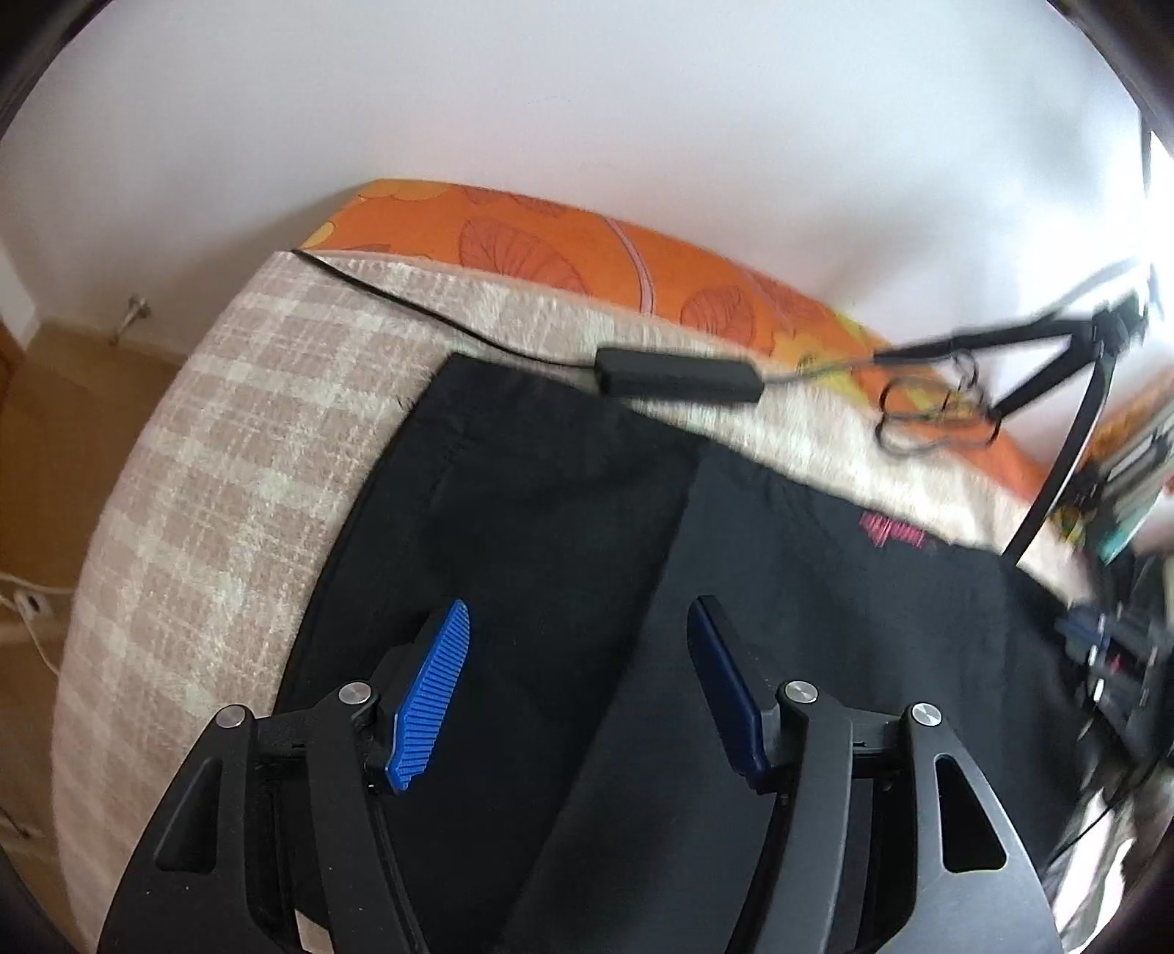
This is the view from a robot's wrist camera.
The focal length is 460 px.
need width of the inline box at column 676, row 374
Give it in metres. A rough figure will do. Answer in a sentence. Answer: The real width of the inline box at column 676, row 374 is roughly 0.02 m.
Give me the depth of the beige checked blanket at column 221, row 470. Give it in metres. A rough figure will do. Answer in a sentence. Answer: In camera coordinates, the beige checked blanket at column 221, row 470 has a depth of 0.14 m.
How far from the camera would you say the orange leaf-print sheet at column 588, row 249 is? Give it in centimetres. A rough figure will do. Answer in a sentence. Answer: The depth of the orange leaf-print sheet at column 588, row 249 is 23 cm.
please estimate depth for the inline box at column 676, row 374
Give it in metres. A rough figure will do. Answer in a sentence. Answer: The inline box at column 676, row 374 appears at a camera distance of 0.17 m.
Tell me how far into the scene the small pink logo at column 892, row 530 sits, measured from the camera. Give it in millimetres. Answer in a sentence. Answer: From where the picture was taken, the small pink logo at column 892, row 530 is about 179 mm away.
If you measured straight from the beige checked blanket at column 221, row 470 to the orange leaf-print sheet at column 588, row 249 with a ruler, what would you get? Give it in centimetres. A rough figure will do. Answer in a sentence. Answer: The straight-line distance between the beige checked blanket at column 221, row 470 and the orange leaf-print sheet at column 588, row 249 is 21 cm.
